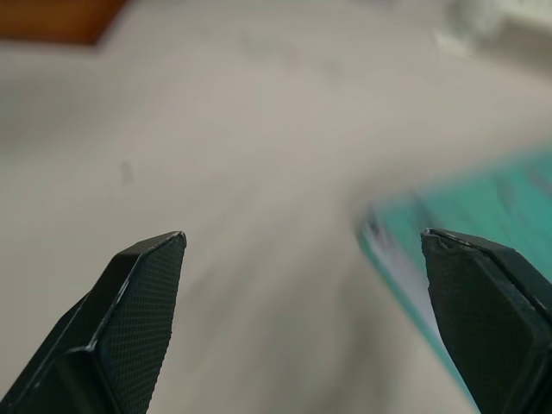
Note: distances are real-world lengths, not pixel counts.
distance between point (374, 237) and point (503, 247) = 0.141 m.
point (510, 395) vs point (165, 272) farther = Point (165, 272).
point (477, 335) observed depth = 0.071 m.
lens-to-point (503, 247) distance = 0.076 m.
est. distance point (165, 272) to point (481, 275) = 0.073 m.
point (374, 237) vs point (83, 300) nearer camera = Point (83, 300).
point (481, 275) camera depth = 0.070 m.
